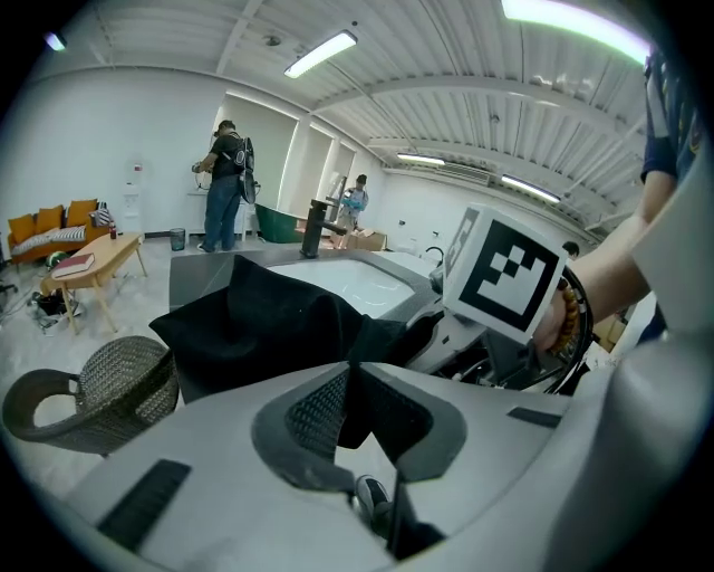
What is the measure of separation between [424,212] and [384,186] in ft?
5.372

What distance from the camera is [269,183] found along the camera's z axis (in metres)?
2.989

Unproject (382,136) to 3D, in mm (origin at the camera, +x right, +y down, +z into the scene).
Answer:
(671, -3671, 3433)

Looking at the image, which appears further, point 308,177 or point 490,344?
point 308,177

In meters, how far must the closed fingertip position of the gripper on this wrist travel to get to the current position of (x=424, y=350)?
0.053

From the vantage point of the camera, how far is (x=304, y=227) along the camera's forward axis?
138.42 inches

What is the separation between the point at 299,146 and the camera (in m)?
2.985

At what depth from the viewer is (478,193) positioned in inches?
143.26

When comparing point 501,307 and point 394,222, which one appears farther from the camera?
point 394,222

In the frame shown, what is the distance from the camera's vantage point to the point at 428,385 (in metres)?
0.073

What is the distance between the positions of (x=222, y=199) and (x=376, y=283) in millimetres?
2356

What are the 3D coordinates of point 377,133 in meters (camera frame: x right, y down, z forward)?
(0.545, -3.655, 3.313)

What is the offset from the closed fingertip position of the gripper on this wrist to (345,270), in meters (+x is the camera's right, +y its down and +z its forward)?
(-0.043, -0.095, 0.469)

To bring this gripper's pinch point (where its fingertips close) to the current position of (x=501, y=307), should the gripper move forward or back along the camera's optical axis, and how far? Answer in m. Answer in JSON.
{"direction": "back", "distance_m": 0.031}

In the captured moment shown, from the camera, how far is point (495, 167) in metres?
2.628

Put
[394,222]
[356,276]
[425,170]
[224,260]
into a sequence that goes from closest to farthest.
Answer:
[224,260] < [356,276] < [425,170] < [394,222]

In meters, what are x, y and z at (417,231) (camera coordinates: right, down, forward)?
(1.884, -1.546, 4.811)

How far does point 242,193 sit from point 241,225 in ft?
2.866

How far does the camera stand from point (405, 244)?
5102 mm

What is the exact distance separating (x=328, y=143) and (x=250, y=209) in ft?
8.246

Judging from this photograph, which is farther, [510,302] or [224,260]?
[224,260]

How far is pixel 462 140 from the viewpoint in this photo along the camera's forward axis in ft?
7.748

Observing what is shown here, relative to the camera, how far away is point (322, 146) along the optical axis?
336.6cm

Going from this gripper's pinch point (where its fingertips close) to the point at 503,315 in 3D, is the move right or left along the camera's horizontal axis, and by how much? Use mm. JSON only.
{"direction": "right", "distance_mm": 78}

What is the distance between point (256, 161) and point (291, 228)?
1525mm

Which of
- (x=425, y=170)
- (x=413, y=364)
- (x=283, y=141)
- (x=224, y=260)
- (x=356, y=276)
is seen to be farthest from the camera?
(x=425, y=170)

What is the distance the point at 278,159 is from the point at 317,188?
1226 millimetres
